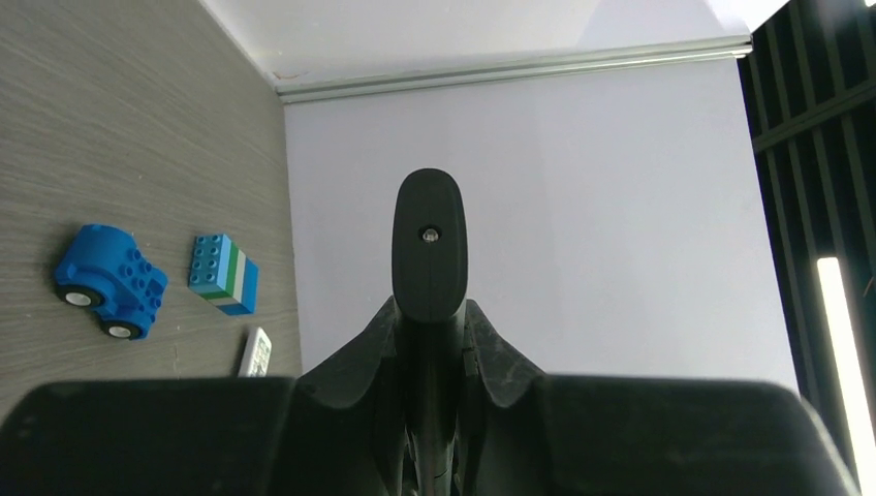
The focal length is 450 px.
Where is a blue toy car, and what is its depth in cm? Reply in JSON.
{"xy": [108, 281], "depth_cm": 32.6}
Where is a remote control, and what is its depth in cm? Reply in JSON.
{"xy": [255, 353], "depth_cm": 58.4}
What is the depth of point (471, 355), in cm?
9.1
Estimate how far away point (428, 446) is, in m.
0.110
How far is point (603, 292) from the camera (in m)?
0.855
